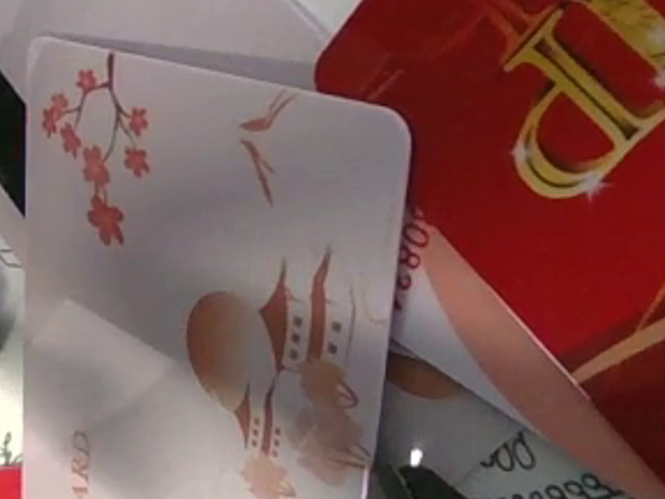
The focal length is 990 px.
Q: What's the distance from my viewpoint to the point at x=169, y=407 in mm? Reply in plain English.
A: The z-distance from the camera to the point at x=169, y=407 is 114 mm.
Q: Would the point at x=509, y=155 be more than 40 mm from the camera in this shot? Answer yes or no.
A: Yes.
Q: Is the point at x=215, y=386 at less than 210 mm from the camera? Answer yes or no.
A: Yes.
Q: Distance of the point at x=222, y=107 from the lens in mm? Reply in plain English.
A: Relative to the camera, the point at x=222, y=107 sits at a depth of 100 mm.
Q: Give an estimate of the distance between the point at x=153, y=139 and the point at x=509, y=155. (in mm) Reply in plain English.
A: As the crow flies, the point at x=153, y=139 to the point at x=509, y=155 is 42 mm.
Q: Estimate the distance from the camera to the point at x=532, y=453. (in mm) Reply in plain English.
A: In camera coordinates, the point at x=532, y=453 has a depth of 90 mm.
Q: the point at x=379, y=45 further than 200 mm from cam
Answer yes or no.
A: No.
Q: The point at x=153, y=139 is how far from the camera in mm? Reply in plain English.
A: Looking through the camera, the point at x=153, y=139 is about 107 mm away.
